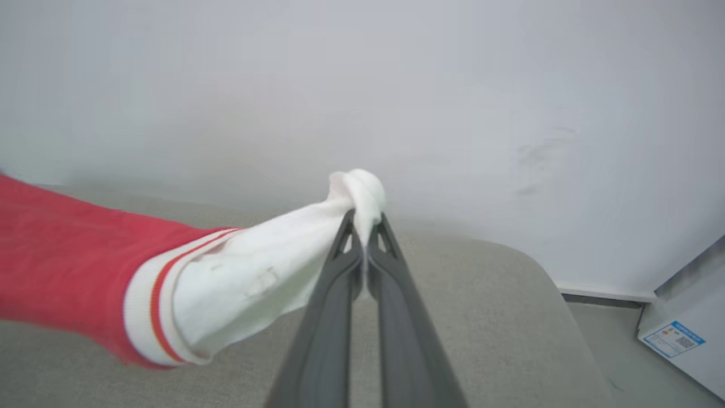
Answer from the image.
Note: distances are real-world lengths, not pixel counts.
Q: Based on this photo, what's the distance between the spot at (444, 221) and the spot at (273, 48)?
A: Somewhere around 0.488 m.
Q: Based on this photo, what's the distance between the spot at (141, 388) and the spot at (605, 164)?
A: Somewhere around 0.786 m.
Q: Based on this photo, what's the distance between the spot at (349, 14) and the spot at (155, 208)?
A: Somewhere around 0.455 m.
